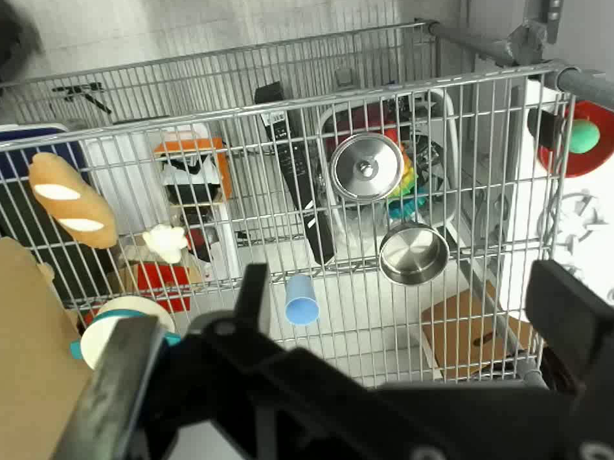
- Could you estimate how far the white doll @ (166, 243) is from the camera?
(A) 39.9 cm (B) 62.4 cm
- B
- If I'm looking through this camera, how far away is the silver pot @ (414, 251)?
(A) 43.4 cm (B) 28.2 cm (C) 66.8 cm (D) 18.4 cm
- C
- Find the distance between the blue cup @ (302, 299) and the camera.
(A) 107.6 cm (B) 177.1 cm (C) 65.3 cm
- C
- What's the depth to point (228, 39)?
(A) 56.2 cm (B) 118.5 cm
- B
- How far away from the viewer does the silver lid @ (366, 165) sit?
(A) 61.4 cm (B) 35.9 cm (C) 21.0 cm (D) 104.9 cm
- A
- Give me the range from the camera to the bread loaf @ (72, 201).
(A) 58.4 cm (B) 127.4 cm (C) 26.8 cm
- A
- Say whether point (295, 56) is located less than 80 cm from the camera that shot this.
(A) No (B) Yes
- A
